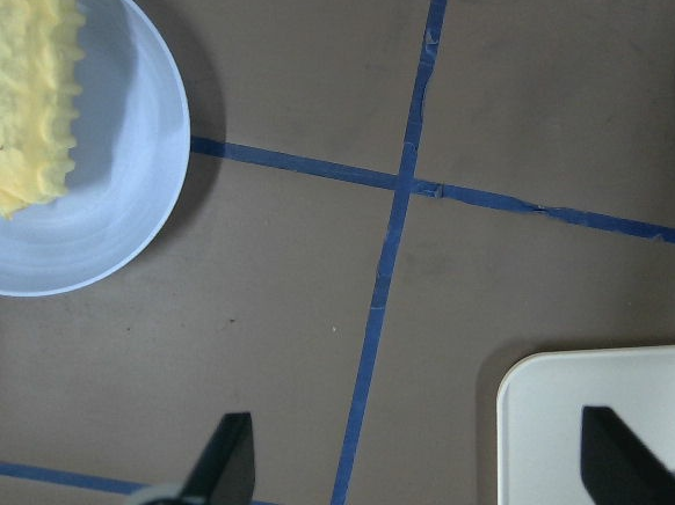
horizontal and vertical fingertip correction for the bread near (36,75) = left: 188 mm, up: 123 mm
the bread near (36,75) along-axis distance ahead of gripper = 134 mm
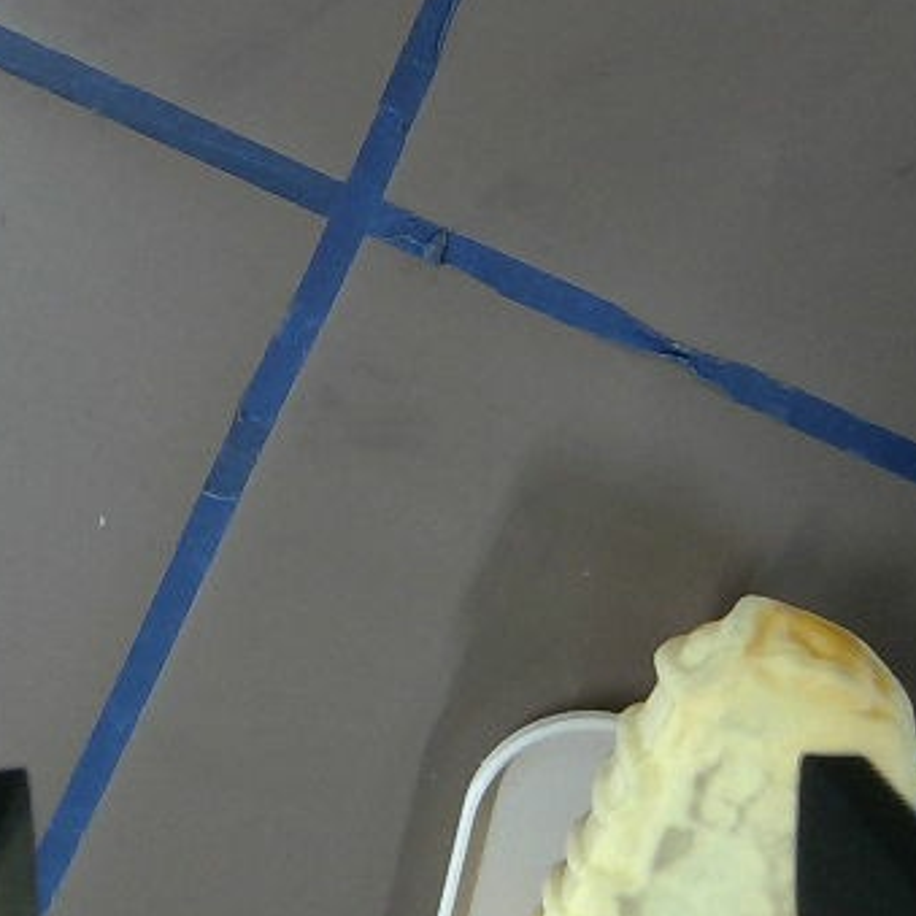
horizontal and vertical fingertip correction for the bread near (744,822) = right: 87 mm, down: 68 mm
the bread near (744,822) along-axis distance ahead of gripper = 122 mm
